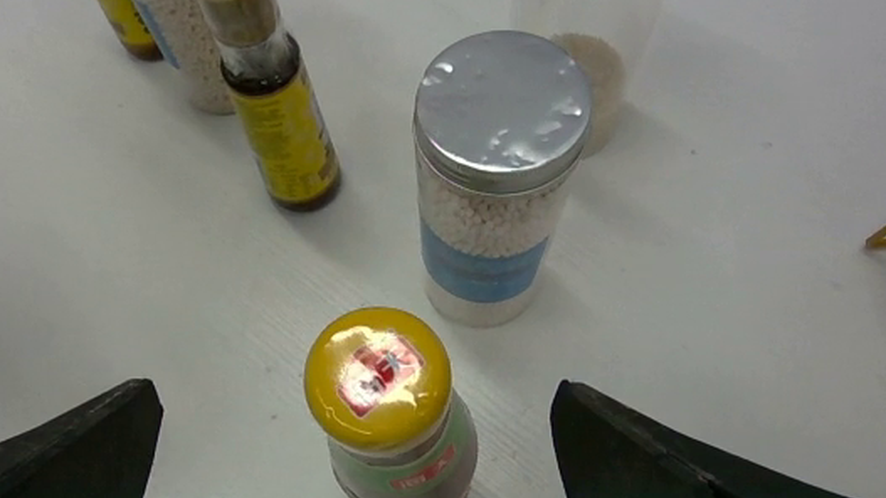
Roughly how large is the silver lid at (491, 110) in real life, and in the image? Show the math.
Actual size ≈ 5.5 cm
Opposite edges: (416, 100), (587, 124)
Apparent size = √((587 − 416)² + (124 − 100)²) = 173 px
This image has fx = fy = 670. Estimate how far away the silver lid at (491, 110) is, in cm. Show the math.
Depth = focal length × actual size / apparent size = 670 × 5.5 / 173 = 21.3 cm
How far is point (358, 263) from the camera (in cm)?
36.0
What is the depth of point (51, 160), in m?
0.413
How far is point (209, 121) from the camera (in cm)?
40.7
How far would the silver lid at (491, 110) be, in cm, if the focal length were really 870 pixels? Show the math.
Depth = focal length × actual size / apparent size = 870 × 5.5 / 173 = 27.7 cm
